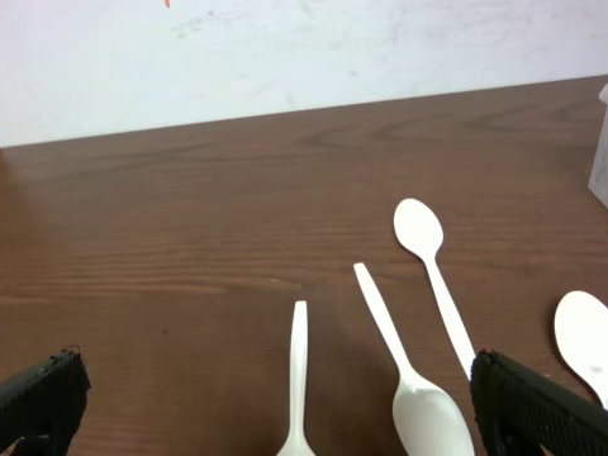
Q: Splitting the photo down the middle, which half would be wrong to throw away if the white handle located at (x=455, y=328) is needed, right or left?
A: Right
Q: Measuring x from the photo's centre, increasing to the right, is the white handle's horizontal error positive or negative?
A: Positive
